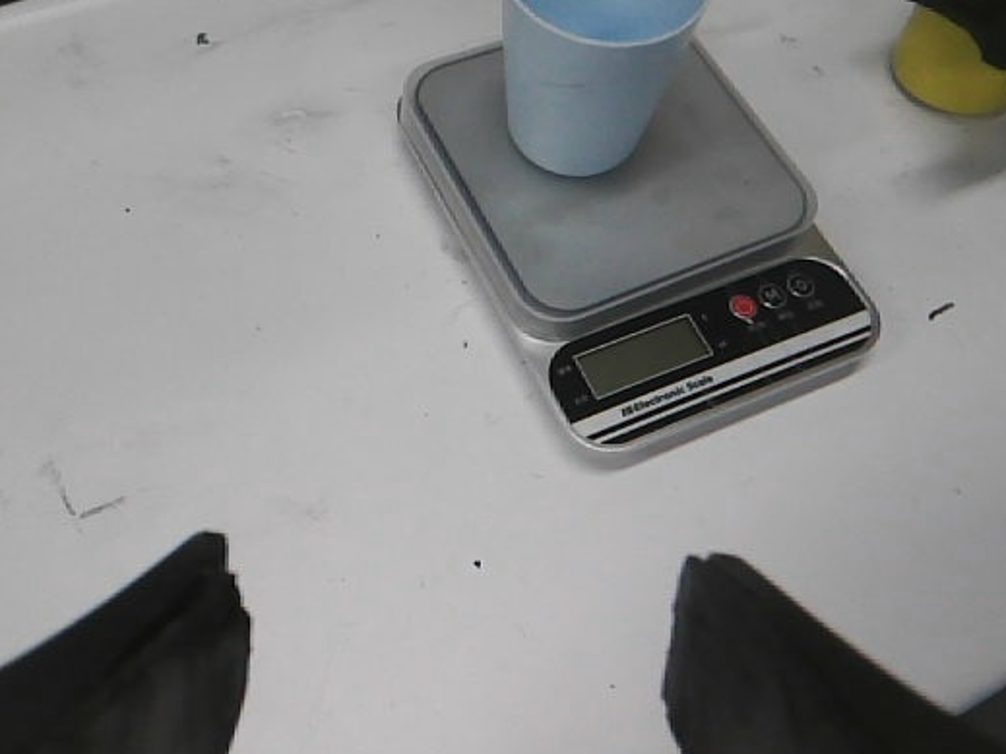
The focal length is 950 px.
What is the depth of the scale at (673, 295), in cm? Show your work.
Real size ≈ 14.4 cm
Edge pixels: (490, 294), (774, 144)
Size in pixels = √((774 − 490)² + (294 − 144)²) = 321 px
Distance = focal length × real size ÷ size in pixels = 950 × 14.4 ÷ 321 = 42.6 cm
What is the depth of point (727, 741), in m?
0.10
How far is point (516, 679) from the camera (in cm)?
34.0
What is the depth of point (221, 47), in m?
0.48
